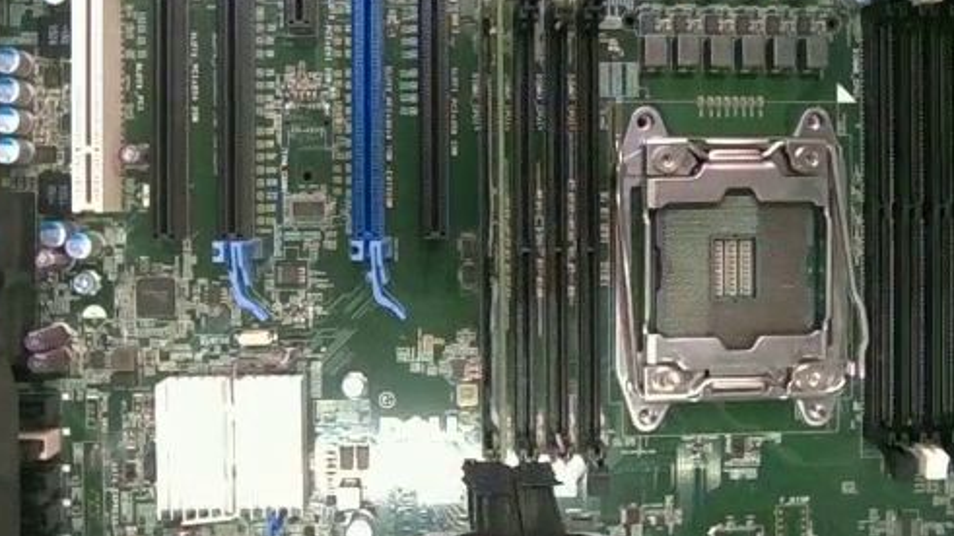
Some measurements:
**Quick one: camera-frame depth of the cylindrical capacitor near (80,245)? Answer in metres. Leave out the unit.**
0.232

